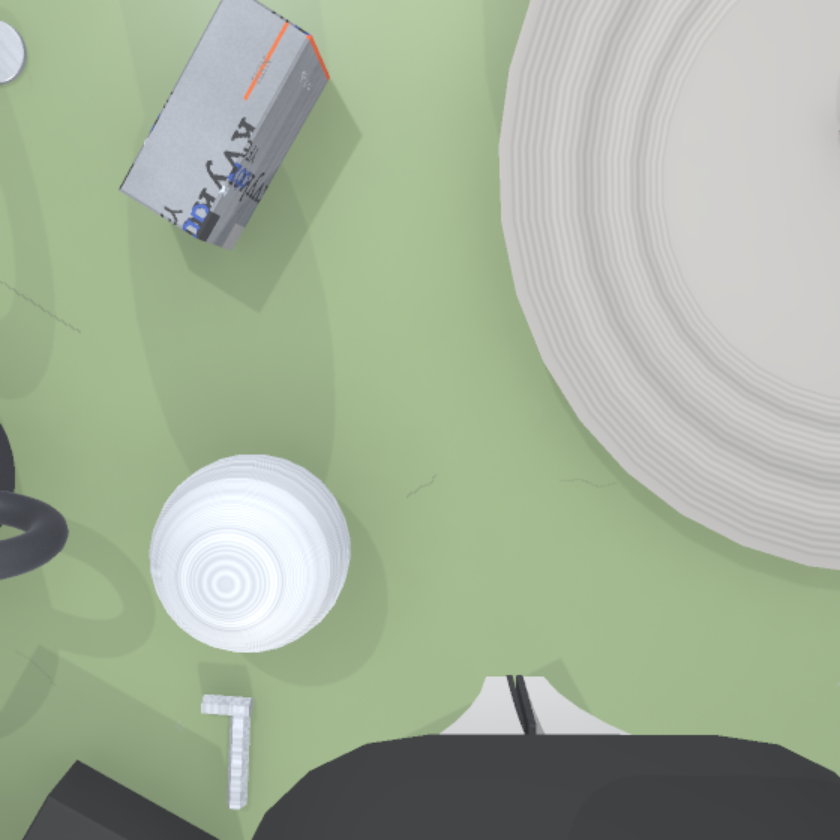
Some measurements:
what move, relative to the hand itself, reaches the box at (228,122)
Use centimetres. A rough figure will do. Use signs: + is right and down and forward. [-7, -13, +6]
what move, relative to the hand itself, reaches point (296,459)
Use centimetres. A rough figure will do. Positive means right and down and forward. [-6, -3, +10]
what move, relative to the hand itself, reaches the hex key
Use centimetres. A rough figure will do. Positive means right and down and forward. [-8, +6, +9]
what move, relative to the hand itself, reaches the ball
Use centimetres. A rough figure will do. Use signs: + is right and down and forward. [-6, -2, +4]
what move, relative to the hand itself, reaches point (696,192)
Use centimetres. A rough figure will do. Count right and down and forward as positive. [+6, -11, +9]
